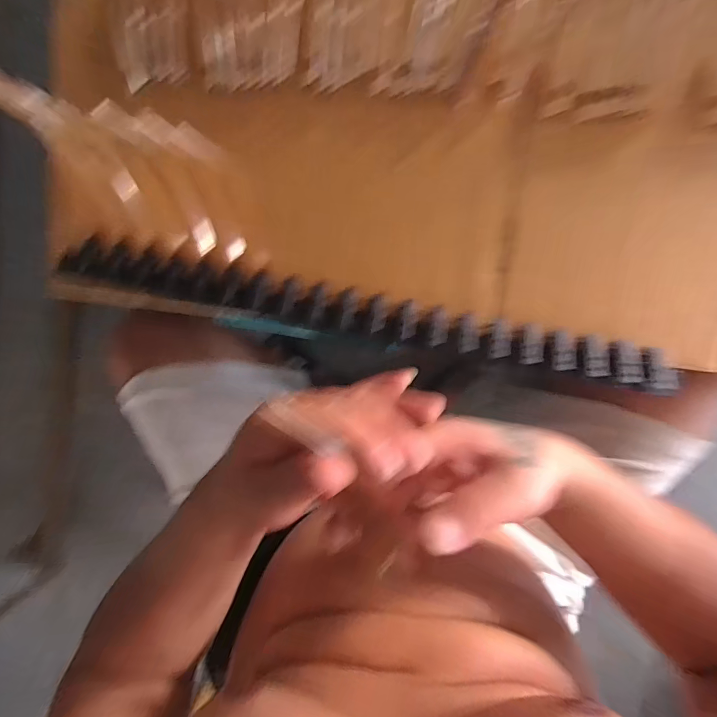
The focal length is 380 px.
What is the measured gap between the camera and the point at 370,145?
13.81 inches

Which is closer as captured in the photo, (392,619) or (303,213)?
(392,619)

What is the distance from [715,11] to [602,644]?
38.19 inches

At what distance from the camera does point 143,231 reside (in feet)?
1.170

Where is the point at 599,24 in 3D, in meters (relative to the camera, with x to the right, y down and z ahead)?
(0.203, -0.281, 0.319)

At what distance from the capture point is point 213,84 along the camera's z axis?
0.338m

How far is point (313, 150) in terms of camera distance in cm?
34.2

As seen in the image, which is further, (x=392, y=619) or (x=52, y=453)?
(x=52, y=453)

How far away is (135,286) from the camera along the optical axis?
36.2 centimetres

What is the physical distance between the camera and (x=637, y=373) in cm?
33.2

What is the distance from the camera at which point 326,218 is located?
1.173 ft

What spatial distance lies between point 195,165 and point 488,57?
0.884 ft

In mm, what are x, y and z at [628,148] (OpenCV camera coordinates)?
(235, -182, 330)

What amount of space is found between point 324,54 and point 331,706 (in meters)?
0.495

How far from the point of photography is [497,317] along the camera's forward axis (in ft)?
1.164

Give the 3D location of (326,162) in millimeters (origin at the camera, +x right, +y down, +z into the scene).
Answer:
(-29, -178, 346)

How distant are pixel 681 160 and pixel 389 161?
0.825ft

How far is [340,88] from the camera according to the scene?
0.341 metres

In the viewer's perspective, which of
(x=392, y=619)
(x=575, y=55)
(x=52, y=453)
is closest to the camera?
(x=392, y=619)

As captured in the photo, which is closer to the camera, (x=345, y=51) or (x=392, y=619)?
(x=392, y=619)

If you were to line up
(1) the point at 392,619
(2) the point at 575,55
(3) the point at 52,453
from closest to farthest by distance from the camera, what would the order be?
(1) the point at 392,619 → (2) the point at 575,55 → (3) the point at 52,453

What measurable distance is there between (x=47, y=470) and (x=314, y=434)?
0.960 m

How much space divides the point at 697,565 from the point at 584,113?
0.357 metres
